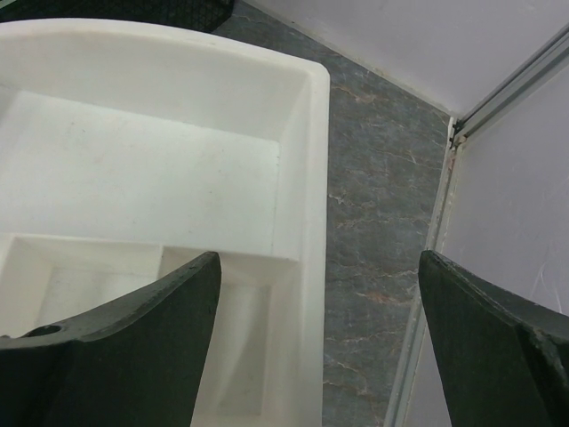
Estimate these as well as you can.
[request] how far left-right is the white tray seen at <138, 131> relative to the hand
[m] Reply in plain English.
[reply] 0.099 metres to the left, more or less.
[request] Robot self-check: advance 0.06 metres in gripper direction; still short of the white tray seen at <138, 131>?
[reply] Yes
